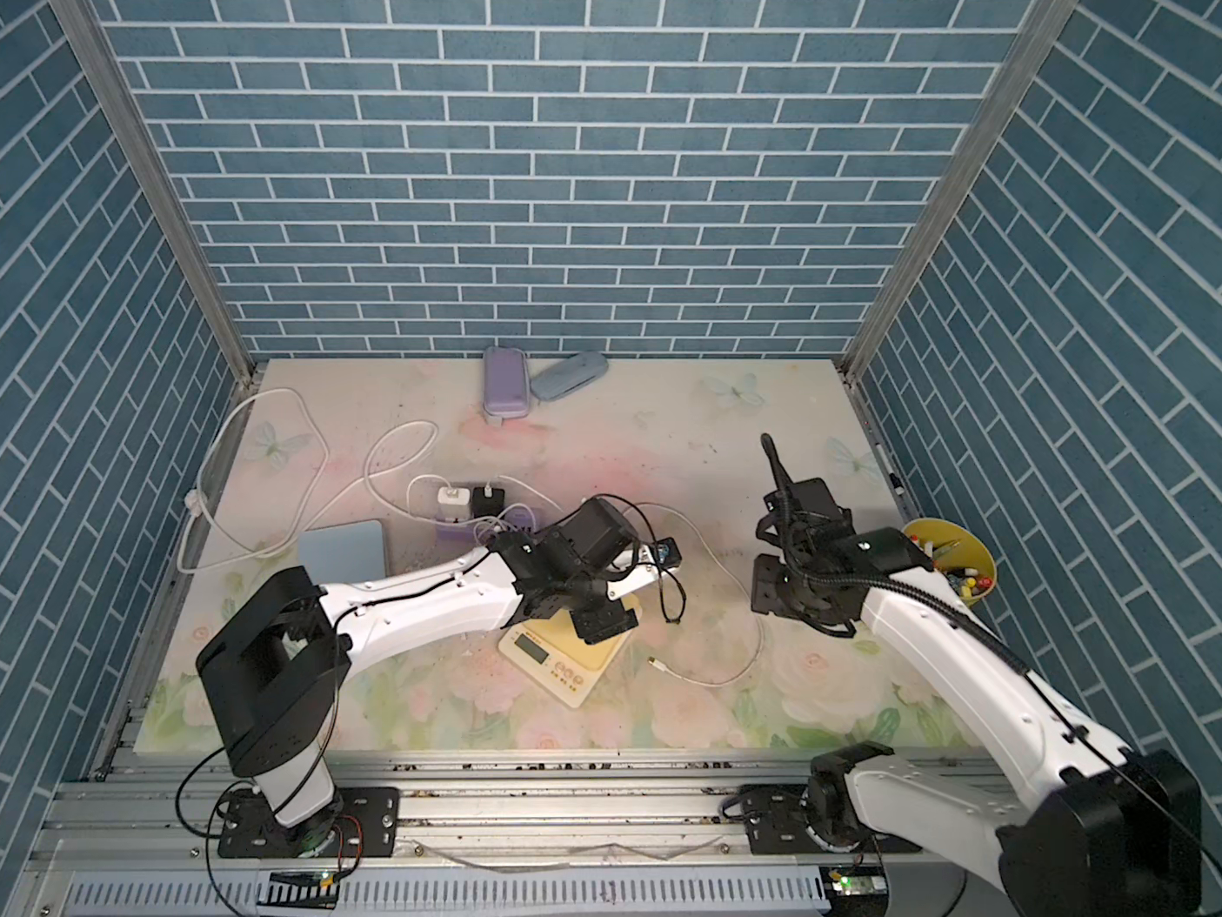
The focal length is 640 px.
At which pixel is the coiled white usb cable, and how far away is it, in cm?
(450, 489), 92.3 cm
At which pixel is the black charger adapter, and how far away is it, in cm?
(484, 506), 95.0 cm
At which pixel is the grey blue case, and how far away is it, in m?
(578, 371), 1.198 m
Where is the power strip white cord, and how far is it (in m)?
(310, 512), 1.017 m
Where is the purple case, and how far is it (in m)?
(506, 384), 1.176 m
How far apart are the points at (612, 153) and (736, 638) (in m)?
0.722
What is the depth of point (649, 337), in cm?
121.9
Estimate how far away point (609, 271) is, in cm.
110.4
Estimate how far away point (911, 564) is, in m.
0.560
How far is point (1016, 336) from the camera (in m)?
0.868
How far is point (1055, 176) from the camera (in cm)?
80.8
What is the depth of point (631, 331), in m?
1.206
